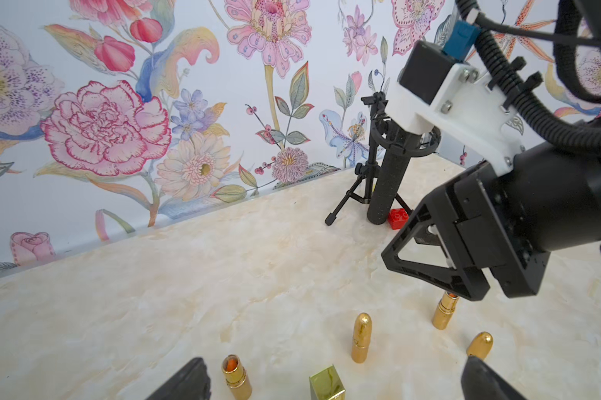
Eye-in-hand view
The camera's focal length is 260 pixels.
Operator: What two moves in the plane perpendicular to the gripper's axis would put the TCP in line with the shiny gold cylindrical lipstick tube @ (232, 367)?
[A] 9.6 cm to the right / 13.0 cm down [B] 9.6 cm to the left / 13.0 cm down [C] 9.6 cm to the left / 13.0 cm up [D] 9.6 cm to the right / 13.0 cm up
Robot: [B] 9.6 cm to the left / 13.0 cm down
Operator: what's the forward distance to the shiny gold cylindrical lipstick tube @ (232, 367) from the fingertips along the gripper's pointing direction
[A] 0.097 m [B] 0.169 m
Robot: [A] 0.097 m
